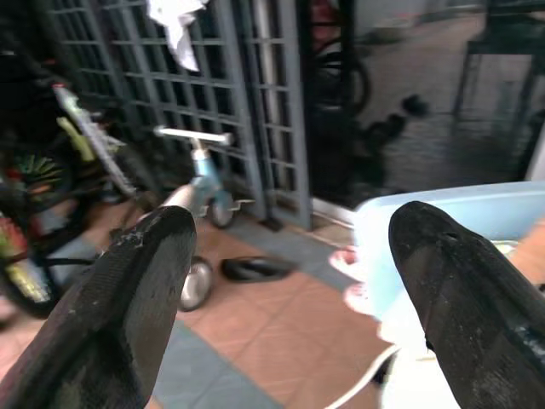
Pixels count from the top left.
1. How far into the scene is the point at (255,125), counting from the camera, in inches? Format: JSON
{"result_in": 43.0}
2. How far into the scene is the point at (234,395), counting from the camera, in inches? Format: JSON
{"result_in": 32.5}
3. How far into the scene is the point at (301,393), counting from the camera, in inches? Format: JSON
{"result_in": 31.9}
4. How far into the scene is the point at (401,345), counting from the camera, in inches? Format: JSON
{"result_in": 11.1}
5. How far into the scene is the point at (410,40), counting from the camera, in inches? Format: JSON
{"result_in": 33.5}
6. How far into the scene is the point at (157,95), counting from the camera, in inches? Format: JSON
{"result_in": 53.4}
